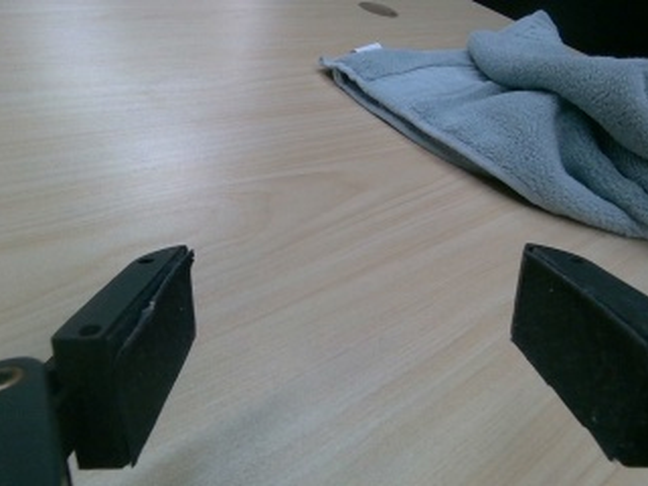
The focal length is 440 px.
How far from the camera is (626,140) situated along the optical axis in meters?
0.277

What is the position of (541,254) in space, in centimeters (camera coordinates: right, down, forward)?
(4.5, 0.2, 9.1)

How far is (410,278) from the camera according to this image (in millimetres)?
206

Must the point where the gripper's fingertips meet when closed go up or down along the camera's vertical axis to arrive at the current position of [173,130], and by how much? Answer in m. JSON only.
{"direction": "up", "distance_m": 0.071}

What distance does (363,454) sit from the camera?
0.143 m

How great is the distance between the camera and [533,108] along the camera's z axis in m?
0.294

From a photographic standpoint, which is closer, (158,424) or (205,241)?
(158,424)

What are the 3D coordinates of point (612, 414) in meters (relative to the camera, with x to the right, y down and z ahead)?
(0.047, 0.028, 0.072)

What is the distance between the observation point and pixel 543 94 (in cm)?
30.3

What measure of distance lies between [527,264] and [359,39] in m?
0.385

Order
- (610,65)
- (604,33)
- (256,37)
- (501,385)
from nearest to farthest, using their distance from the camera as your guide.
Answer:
1. (501,385)
2. (610,65)
3. (256,37)
4. (604,33)

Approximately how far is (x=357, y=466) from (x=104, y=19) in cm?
35.3

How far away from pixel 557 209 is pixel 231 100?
21.7cm

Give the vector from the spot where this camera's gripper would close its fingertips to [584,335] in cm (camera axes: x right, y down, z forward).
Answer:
(3.9, 0.9, -3.6)

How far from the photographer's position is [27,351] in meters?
0.139

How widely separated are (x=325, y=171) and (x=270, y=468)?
0.162 m

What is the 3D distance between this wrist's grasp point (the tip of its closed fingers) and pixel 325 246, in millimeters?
95

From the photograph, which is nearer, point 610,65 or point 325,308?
point 325,308

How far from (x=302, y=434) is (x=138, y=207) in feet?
0.401

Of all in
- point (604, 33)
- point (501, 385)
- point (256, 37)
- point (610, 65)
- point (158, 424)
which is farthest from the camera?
point (604, 33)

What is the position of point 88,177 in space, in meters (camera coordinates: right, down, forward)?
(-0.111, -0.031, 0.202)

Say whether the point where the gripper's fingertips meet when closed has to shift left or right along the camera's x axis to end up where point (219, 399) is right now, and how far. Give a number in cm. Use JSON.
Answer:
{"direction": "left", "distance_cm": 4.1}

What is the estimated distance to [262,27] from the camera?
1.274 ft

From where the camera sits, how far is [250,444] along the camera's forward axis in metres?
0.137

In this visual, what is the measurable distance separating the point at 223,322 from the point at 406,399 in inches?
2.88

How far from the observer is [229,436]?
137 mm

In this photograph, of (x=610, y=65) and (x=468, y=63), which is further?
(x=468, y=63)
